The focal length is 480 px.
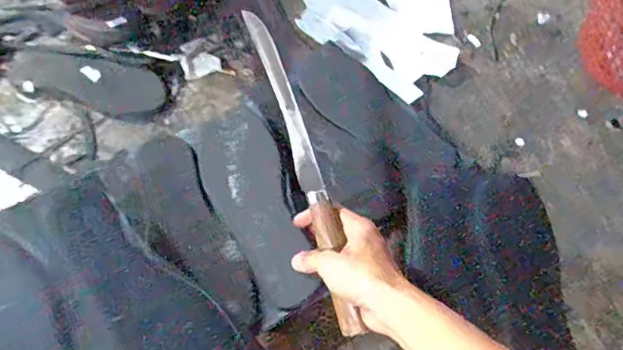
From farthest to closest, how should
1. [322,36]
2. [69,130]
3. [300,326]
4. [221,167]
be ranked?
1. [322,36]
2. [69,130]
3. [221,167]
4. [300,326]

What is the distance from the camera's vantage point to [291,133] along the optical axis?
0.48m

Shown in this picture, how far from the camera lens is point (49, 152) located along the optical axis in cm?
63.3

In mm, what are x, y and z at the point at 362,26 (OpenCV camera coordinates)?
(78, -229, 731)

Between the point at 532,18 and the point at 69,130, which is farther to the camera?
the point at 532,18

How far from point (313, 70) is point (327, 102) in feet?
0.19

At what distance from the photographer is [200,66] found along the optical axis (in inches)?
27.66

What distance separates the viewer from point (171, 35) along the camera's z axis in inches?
28.41

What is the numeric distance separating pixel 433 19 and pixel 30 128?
23.71 inches

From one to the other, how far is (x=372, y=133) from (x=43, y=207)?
389 mm

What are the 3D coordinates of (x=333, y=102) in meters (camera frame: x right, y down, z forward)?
(0.030, -0.099, 0.654)

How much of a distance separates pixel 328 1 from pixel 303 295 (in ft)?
1.61

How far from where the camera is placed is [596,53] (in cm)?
63.1

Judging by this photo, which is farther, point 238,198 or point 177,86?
point 177,86

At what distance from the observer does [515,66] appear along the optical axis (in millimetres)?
676

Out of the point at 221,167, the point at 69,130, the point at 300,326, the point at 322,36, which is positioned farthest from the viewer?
the point at 322,36

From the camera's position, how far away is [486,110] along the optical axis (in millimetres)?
641

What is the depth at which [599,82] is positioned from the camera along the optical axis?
649 millimetres

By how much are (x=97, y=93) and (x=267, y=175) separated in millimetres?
302

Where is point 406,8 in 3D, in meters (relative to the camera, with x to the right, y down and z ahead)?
(0.151, -0.264, 0.752)

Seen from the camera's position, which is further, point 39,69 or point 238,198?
point 39,69

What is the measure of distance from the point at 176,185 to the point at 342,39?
338mm

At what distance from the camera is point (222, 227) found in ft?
1.69
